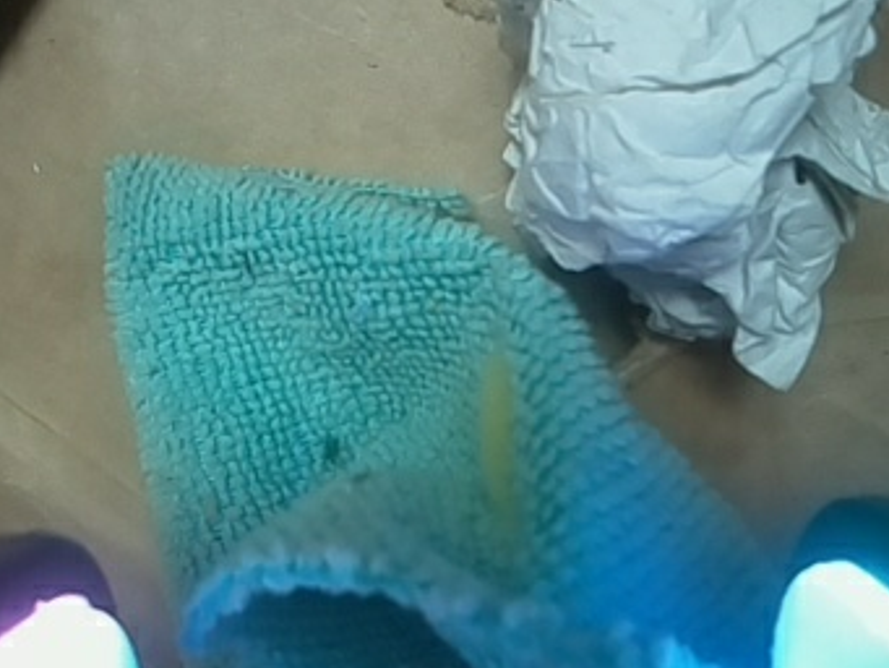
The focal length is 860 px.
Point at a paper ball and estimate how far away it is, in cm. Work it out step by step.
Position in the image: (710, 14)
Endpoints: (523, 69), (857, 64)
Apparent size = √((857 - 523)² + (69 - 64)²) = 334 px
Actual size ≈ 2.8 cm
Depth = focal length · actual size / apparent size = 860 · 2.8 / 334 = 7.2 cm
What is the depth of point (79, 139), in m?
0.132
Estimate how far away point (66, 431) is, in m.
0.137
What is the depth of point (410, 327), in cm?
11.5
